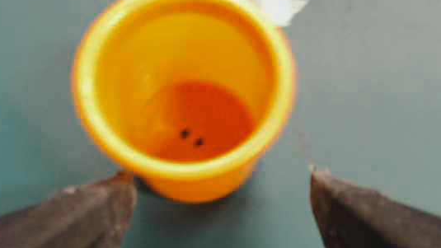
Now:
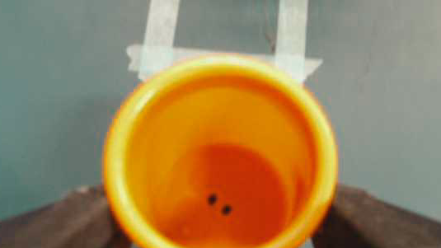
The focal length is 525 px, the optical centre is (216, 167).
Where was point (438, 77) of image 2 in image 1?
[416, 17]
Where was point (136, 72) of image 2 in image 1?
hidden
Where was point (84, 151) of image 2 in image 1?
hidden
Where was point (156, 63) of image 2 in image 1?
hidden
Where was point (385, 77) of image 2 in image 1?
[366, 17]
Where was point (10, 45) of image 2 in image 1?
out of view
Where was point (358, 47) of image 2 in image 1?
out of view
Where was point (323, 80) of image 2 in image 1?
[307, 19]
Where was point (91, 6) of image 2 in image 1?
out of view
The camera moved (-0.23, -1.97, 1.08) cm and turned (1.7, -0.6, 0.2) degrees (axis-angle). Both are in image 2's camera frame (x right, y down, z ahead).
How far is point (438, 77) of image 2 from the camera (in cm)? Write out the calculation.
In image 1: (416, 17)
Lens distortion: small
Corrected for the turn = (416, 17) rotated by (-1.7, 0.6, -0.2) degrees = (420, 32)
Parallax in y = 32 − 77 = -45 px
Pixels from centre = 32 − 167 = -135 px
Depth = (focal length × move down − pixels from centre × move ahead) ÷ parallax = (525 × (-1.97) − (-135) × 1.08) ÷ (-45) = (-1034.25 − (-145.8)) ÷ (-45) = -888.45 ÷ (-45) = 19.7 cm
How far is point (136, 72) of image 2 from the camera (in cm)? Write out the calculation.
In image 1: hidden, so can't triangulate
Estimated depth ≈ 20.0 cm
